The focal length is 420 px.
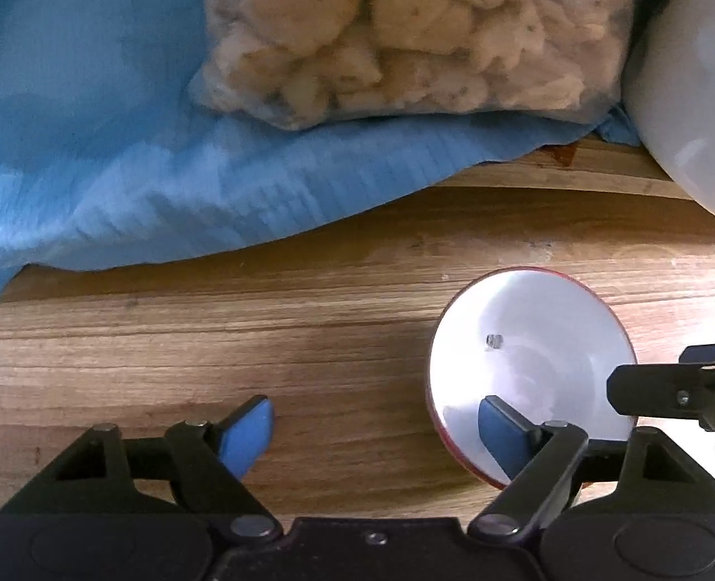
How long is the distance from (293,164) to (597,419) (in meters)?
0.15

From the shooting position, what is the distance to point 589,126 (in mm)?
147

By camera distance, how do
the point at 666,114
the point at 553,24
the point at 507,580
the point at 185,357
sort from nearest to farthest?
the point at 507,580 → the point at 553,24 → the point at 666,114 → the point at 185,357

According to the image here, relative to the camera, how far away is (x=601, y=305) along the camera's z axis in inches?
5.87

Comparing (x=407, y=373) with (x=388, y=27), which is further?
(x=407, y=373)

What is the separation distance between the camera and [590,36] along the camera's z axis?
4.01 inches

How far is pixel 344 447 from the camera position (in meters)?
0.16

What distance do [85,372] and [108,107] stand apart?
0.13m

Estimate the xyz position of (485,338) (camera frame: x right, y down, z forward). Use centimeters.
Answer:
(5.5, 2.0, 17.1)

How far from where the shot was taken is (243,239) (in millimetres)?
154

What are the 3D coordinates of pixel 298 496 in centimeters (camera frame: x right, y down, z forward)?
(-2.5, 8.2, 15.2)

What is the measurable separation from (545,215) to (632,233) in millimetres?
63

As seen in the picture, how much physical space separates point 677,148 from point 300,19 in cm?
15.0

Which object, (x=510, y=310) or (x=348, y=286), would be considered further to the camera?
(x=348, y=286)

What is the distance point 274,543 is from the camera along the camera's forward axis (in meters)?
0.05

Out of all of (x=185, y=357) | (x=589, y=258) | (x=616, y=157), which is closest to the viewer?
(x=616, y=157)

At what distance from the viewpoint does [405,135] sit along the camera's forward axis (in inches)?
5.47

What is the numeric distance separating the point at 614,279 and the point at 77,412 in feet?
0.95

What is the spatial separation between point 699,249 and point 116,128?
0.34 meters

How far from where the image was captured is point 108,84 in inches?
5.71

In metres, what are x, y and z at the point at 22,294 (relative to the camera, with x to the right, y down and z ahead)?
(-0.203, 0.001, 0.192)

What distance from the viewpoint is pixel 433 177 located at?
0.467ft
